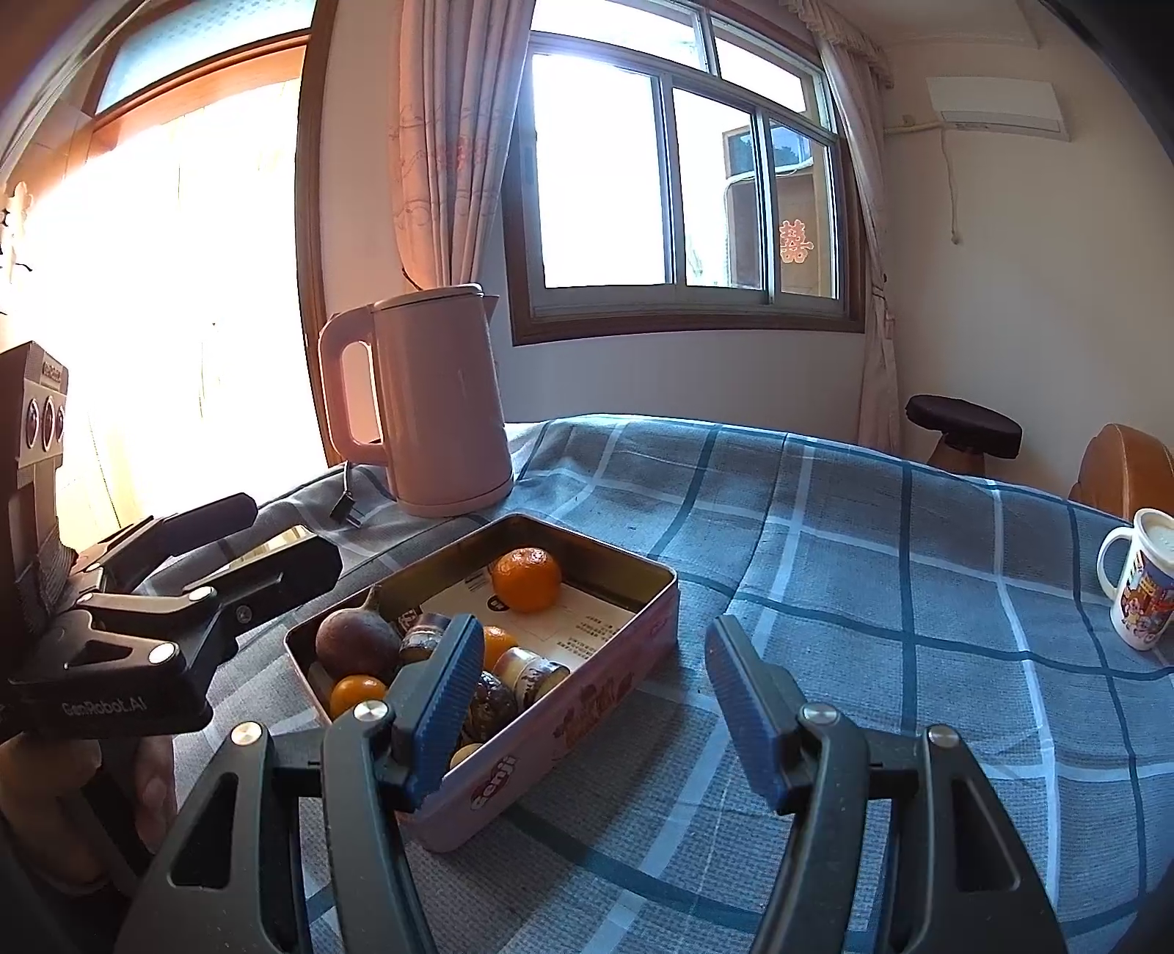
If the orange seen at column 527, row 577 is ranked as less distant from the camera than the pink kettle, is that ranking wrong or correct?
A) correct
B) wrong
A
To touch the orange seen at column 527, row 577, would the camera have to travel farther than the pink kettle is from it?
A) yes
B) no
B
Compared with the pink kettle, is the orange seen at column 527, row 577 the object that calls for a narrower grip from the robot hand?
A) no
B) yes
B
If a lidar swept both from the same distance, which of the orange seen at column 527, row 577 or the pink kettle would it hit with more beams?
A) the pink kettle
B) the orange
A
